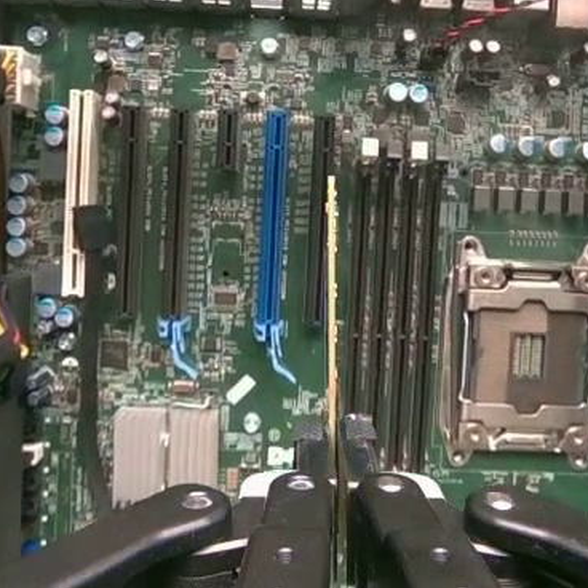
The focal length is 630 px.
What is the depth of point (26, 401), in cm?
27.1
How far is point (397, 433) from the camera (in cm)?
27.7
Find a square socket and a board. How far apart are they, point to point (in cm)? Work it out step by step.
Square socket: at (529, 353), depth ≈ 28.0 cm
Board: at (222, 266), depth ≈ 27.6 cm
Gap across the image ≈ 14.2 cm
Depth gap = 28.0 − 27.6 = 0.4 cm
Straight-line distance = √(gap across the image² + depth gap²) = √(14.2² + 0.4²) = 14.2 cm
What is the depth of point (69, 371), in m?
0.28
